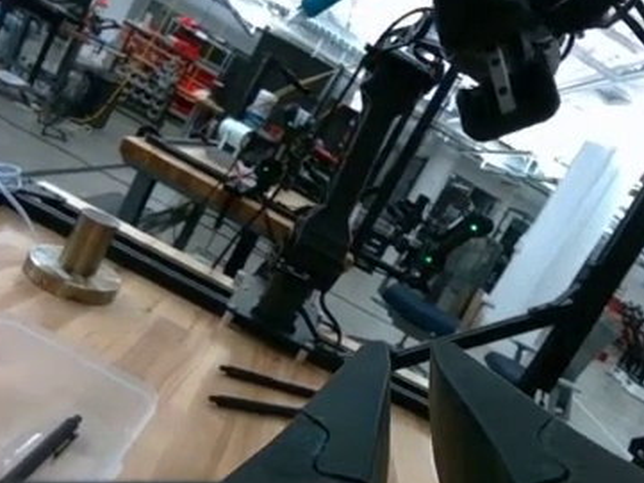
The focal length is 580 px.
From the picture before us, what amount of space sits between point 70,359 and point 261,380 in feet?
0.781

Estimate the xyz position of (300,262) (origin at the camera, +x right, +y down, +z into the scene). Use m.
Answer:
(-0.026, 0.029, 0.758)

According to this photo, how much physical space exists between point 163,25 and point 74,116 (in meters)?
1.130

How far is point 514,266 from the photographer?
15.549ft

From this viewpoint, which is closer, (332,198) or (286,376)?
(286,376)

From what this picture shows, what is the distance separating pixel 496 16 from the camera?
1.177 feet

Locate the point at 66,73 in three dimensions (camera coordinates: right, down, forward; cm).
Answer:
(-218.7, -143.8, 520.6)

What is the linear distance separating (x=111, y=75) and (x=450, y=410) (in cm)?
569.0

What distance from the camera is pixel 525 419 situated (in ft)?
0.230

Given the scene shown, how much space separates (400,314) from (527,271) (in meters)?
2.136

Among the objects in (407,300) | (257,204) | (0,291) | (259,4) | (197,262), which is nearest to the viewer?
(0,291)

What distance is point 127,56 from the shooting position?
5.219 meters

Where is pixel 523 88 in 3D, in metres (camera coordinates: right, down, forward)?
(0.131, -0.099, 0.370)

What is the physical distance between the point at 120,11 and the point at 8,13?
91.6 centimetres

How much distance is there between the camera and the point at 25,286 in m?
0.580

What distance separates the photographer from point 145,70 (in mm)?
5245

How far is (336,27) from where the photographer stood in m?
4.572

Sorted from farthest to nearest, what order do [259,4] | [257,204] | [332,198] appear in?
[259,4], [257,204], [332,198]

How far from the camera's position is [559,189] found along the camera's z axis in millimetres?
4636

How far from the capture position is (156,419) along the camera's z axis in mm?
474

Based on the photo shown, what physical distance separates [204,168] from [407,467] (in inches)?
58.29

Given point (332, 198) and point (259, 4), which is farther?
point (259, 4)

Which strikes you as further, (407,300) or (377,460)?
(407,300)
